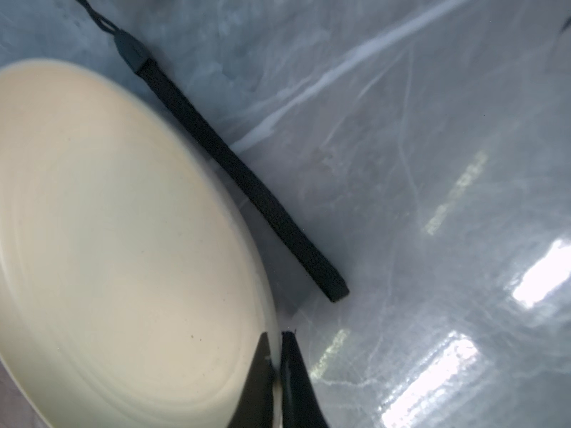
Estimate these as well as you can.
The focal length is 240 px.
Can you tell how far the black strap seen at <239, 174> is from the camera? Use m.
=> 0.096 m.
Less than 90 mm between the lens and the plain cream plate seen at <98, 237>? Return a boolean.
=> False
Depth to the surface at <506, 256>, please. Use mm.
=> 77 mm.
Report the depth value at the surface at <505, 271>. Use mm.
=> 78 mm.
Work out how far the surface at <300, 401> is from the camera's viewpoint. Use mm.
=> 63 mm.
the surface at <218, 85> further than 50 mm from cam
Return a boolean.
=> True
